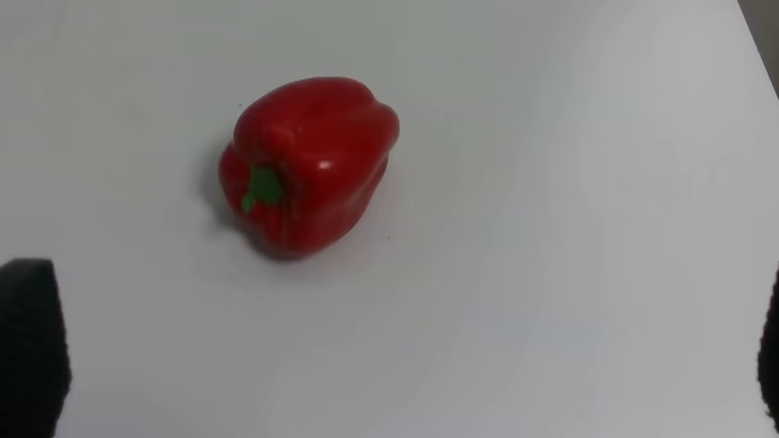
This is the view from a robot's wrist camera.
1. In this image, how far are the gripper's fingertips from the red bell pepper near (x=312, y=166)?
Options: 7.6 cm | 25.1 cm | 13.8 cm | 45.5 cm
25.1 cm
